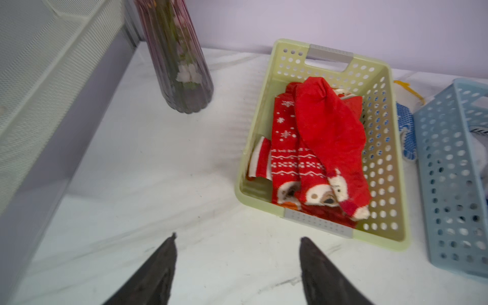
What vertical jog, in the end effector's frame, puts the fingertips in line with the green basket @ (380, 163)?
For the arm to point straight at the green basket @ (380, 163), its up/down shift in the gripper's own frame is 4.8 cm down.
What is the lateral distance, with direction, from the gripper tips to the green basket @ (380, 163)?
21.5 cm right to line up with the green basket @ (380, 163).
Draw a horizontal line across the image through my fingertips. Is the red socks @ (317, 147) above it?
Yes.
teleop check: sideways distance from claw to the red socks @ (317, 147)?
That's 11.6 cm right.
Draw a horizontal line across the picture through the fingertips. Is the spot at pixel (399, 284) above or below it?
The spot at pixel (399, 284) appears below the fingertips in the picture.
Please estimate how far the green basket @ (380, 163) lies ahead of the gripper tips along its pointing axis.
Approx. 16.3 cm.
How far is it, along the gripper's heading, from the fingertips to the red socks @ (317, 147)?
It's 16.8 cm.
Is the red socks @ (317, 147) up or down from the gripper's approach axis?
In the gripper's own frame, pointing straight at the red socks @ (317, 147) requires the gripper to move down.
